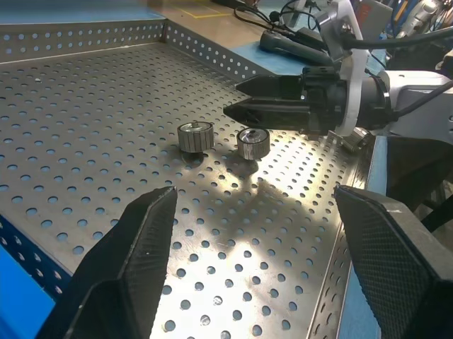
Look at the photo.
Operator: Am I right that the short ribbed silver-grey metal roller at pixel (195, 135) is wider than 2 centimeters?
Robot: Yep
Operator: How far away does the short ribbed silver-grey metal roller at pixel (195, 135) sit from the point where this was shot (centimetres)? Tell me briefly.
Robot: Roughly 26.2 centimeters from the viewpoint.
